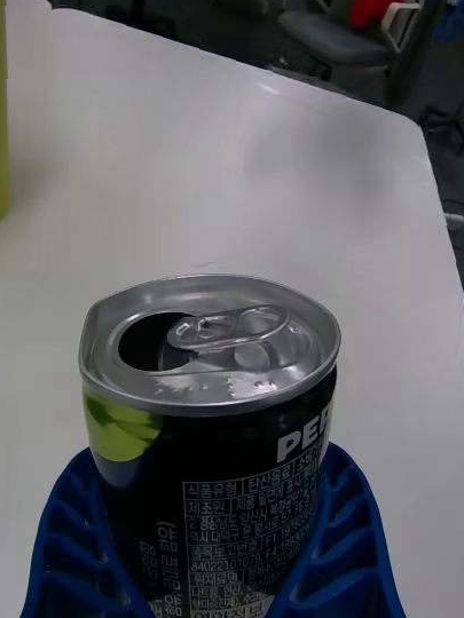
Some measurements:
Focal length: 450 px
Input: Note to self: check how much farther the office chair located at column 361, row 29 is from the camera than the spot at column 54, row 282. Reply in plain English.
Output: Roughly 212.7 cm.
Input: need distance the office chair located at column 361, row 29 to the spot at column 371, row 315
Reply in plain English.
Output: It's about 264.8 cm.
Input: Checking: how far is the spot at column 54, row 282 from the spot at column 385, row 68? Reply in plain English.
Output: I get 266.3 cm.
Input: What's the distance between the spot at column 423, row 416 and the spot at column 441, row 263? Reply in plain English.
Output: I'd say 20.3 cm.
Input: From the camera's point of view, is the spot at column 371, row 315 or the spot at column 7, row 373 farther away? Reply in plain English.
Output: The spot at column 371, row 315 sits farther back.
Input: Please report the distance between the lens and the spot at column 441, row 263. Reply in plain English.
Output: I'd estimate 48.2 cm.
